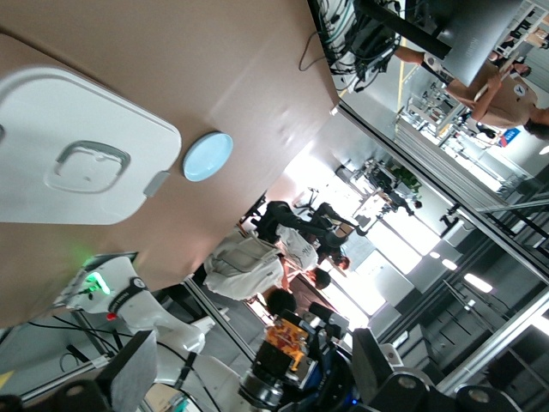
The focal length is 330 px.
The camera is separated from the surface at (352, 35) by 1.16 metres.
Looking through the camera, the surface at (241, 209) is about 1.62 metres away.
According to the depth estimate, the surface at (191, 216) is 1.26 metres from the camera.
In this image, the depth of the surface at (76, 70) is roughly 0.55 metres.
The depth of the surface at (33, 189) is 0.47 metres.
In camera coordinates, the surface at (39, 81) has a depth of 0.38 metres.
